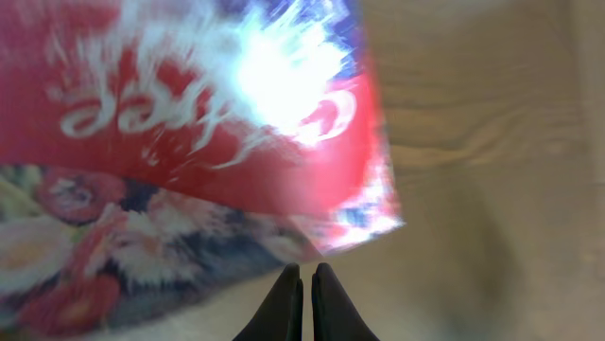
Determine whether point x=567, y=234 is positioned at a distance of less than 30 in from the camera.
yes

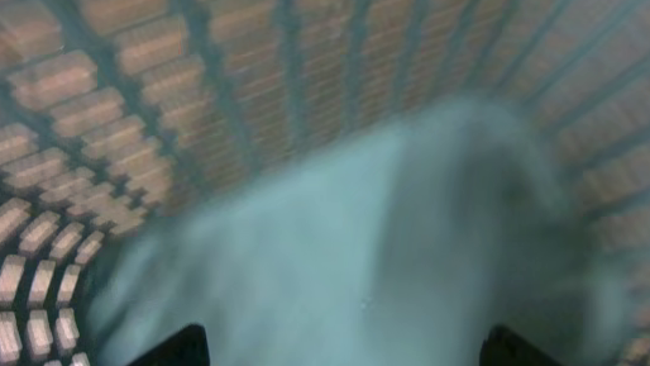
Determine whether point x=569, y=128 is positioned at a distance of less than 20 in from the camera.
yes

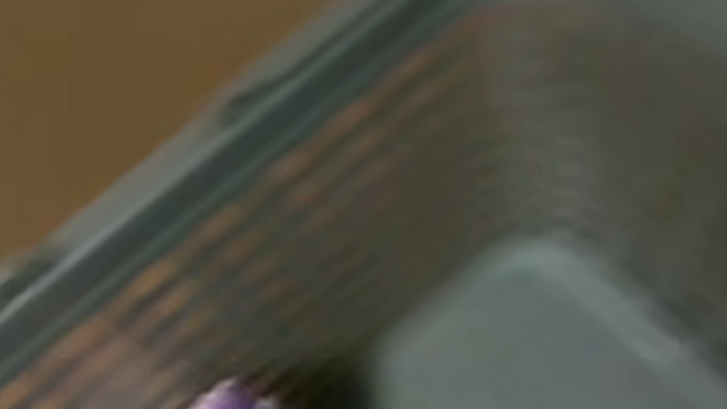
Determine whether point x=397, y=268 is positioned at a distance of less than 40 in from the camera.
yes

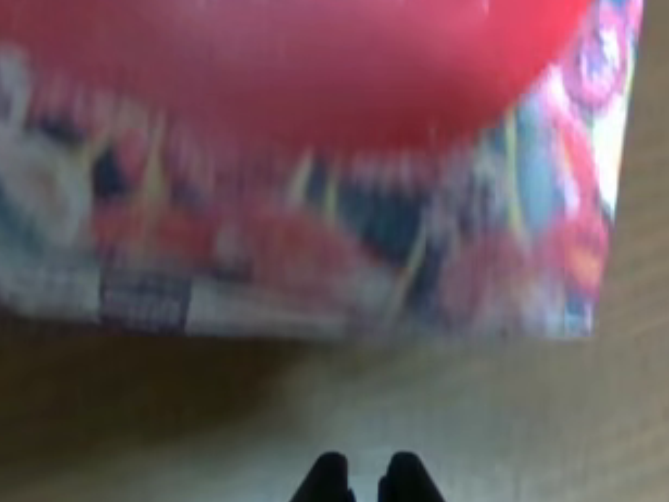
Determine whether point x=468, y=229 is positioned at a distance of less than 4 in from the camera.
yes

